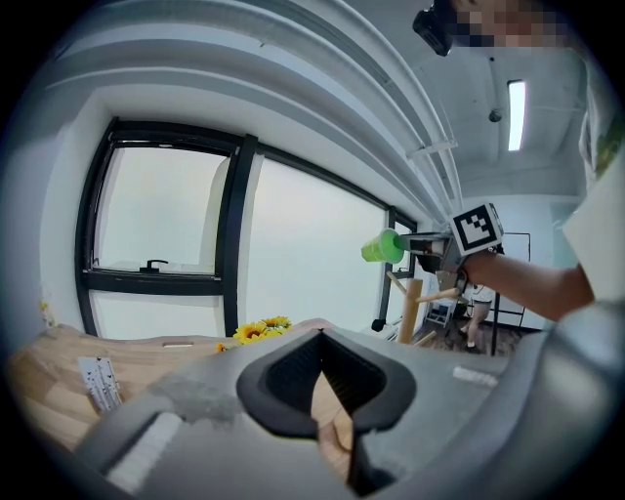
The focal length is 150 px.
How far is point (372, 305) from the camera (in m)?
1.640
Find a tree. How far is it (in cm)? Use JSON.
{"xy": [410, 308], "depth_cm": 18.6}
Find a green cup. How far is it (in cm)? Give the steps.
Pixel: (383, 247)
Opposite edges: (382, 229), (382, 262)
Size in the image = 262 − 229 = 33 px
True size ≈ 6.5 cm
Depth = focal length × true size / size in the image = 150 × 6.5 / 33 = 29.5 cm
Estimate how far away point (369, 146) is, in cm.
97.1
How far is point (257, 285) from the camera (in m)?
0.901
